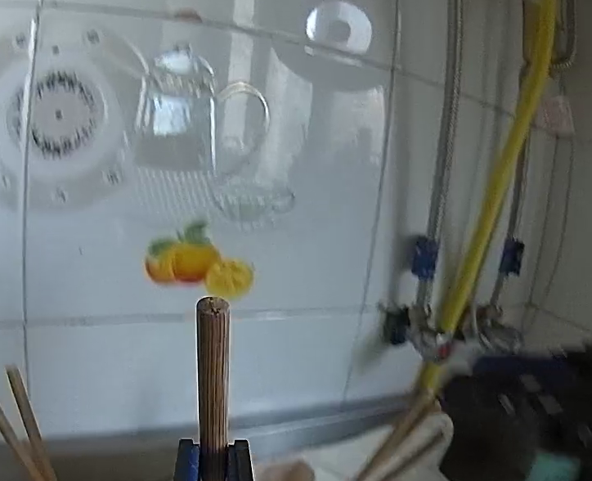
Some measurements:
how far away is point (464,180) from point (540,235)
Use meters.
Roughly 0.201 meters in a straight line.
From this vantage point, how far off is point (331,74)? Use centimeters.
I'd estimate 45.4 centimeters.
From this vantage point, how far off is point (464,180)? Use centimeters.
Roughly 56.9 centimeters from the viewpoint.
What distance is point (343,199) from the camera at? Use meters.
Its depth is about 0.485 meters.
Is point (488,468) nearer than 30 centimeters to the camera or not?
no
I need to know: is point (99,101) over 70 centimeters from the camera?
no
